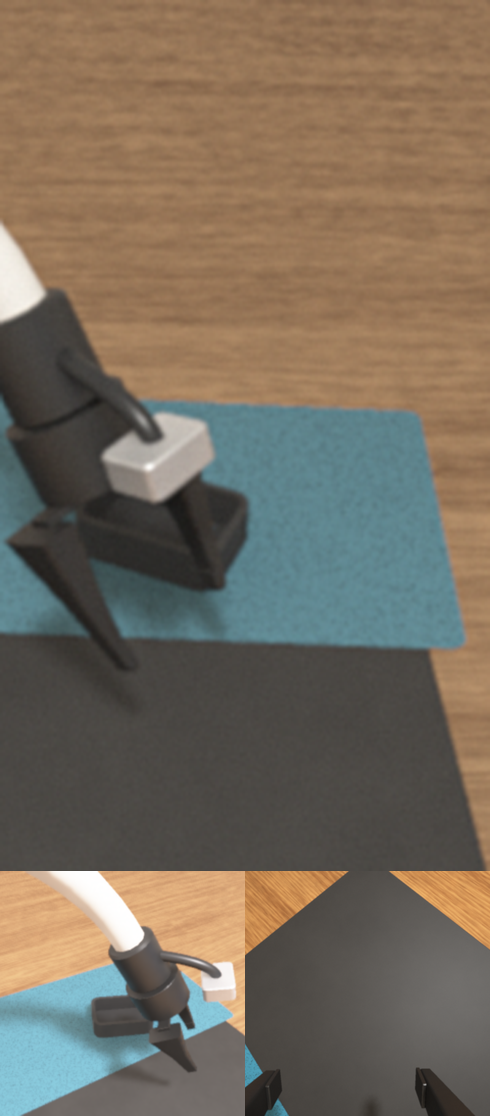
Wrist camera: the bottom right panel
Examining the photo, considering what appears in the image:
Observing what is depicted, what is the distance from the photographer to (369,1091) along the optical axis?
220 millimetres

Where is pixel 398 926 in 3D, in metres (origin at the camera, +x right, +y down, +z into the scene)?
(0.036, -0.077, 0.267)

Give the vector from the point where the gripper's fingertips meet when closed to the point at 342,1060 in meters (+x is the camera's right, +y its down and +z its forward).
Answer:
(-0.014, 0.017, 0.095)

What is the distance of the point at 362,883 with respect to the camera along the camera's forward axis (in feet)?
0.945

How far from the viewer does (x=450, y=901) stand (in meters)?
1.012

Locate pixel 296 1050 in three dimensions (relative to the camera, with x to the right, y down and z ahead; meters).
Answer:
(-0.073, 0.058, 0.236)

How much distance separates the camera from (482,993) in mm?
237

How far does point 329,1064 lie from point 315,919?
0.169 metres

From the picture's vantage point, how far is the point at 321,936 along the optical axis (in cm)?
27.2

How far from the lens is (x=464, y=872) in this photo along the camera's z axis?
1049mm

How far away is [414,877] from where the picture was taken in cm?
106.4

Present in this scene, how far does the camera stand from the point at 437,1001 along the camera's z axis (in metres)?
0.239

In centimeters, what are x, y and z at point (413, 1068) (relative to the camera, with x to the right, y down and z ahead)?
(4.4, 7.2, 22.2)

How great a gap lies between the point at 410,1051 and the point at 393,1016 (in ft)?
0.127

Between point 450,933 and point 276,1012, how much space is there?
0.694ft

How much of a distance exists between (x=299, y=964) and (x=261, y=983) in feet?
0.158

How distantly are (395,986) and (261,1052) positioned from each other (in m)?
0.157

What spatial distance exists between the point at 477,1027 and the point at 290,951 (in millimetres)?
219

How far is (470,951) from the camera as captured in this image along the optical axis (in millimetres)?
251

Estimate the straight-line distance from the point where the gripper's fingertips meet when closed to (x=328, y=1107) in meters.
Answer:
0.105
